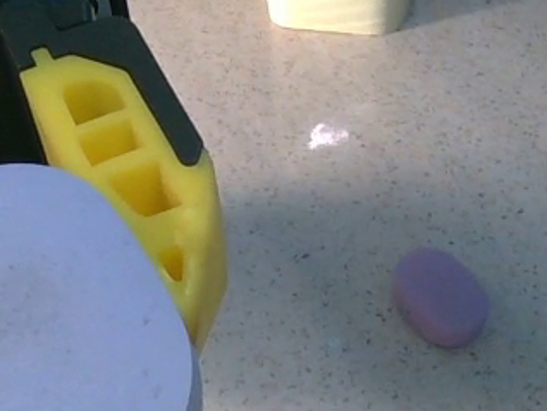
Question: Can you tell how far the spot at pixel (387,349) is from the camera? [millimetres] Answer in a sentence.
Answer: The z-distance from the camera to the spot at pixel (387,349) is 385 millimetres.

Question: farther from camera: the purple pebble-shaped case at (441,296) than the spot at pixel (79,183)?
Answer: yes

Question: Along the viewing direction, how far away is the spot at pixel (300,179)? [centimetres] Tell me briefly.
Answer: The depth of the spot at pixel (300,179) is 48 centimetres.

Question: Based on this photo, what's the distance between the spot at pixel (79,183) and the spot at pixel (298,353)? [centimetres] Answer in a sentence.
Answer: Measured point to point, the spot at pixel (79,183) and the spot at pixel (298,353) are 30 centimetres apart.

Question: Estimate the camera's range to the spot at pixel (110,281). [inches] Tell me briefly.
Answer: The spot at pixel (110,281) sits 4 inches from the camera.

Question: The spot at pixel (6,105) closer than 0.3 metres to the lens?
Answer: yes

